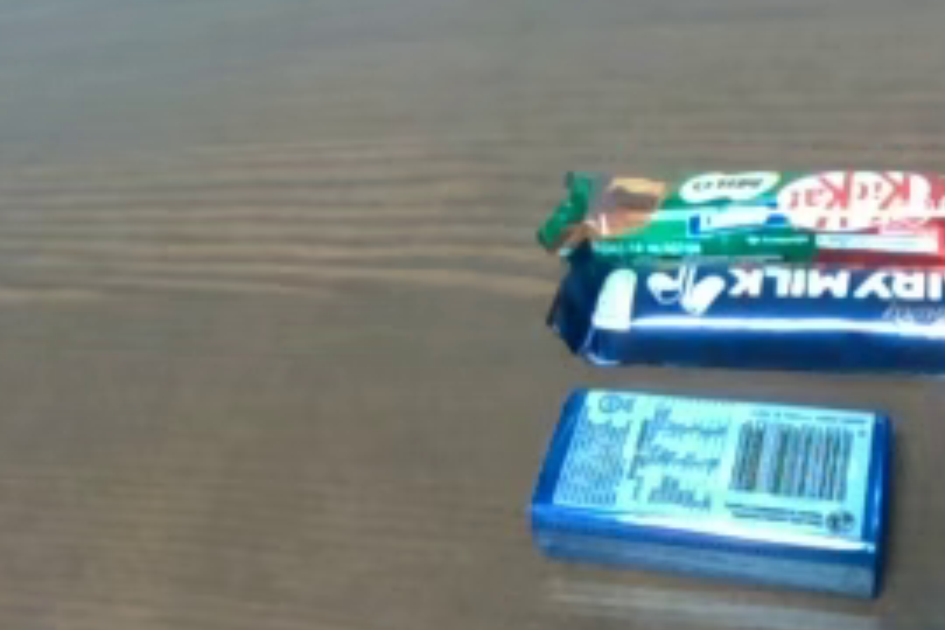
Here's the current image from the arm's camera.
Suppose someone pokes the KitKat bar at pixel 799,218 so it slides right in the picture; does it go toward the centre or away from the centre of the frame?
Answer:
away from the centre
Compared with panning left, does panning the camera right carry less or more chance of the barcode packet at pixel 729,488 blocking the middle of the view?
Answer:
more
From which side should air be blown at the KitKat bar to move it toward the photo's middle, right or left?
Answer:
right
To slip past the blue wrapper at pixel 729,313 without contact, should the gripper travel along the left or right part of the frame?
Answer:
left
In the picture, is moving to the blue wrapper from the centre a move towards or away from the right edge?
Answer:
towards
